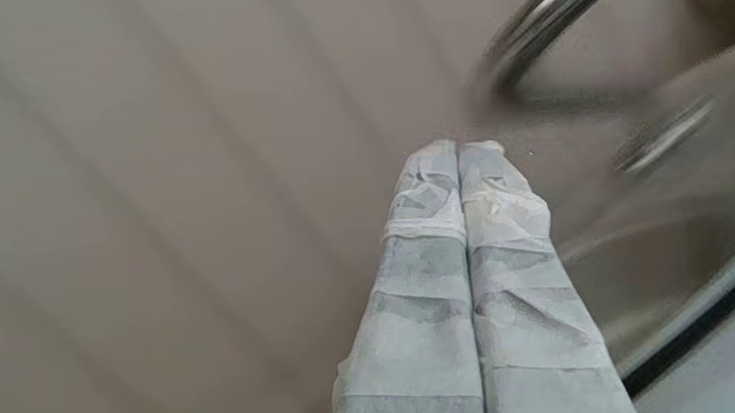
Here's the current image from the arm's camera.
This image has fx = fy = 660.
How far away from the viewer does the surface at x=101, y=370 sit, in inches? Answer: 16.2
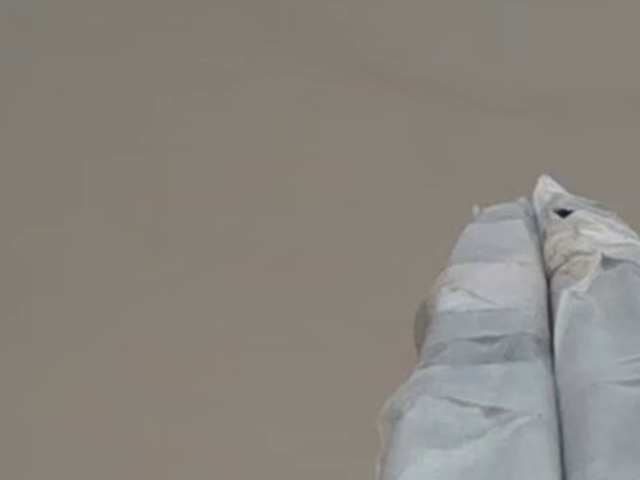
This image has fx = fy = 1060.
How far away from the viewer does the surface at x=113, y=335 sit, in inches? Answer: 10.8
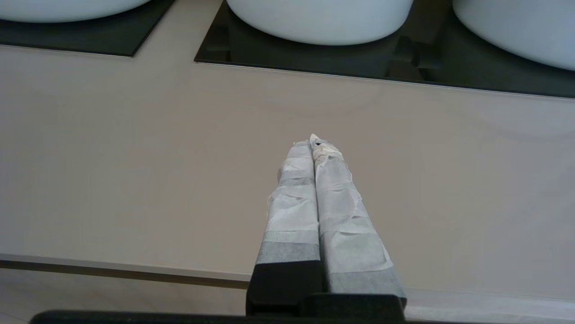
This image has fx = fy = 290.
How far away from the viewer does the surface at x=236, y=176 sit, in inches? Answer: 10.6
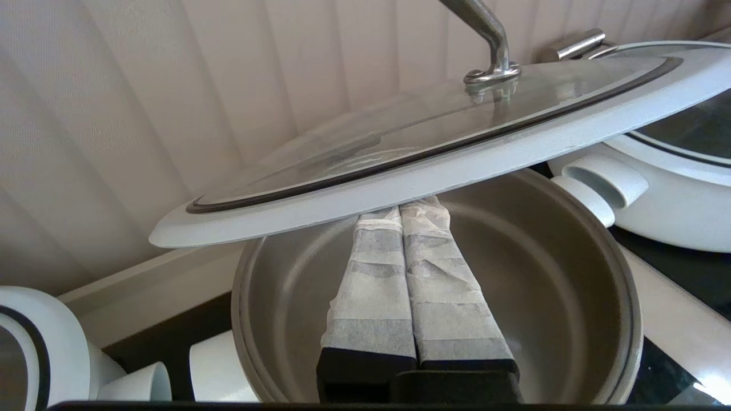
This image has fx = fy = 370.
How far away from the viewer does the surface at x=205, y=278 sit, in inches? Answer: 18.0
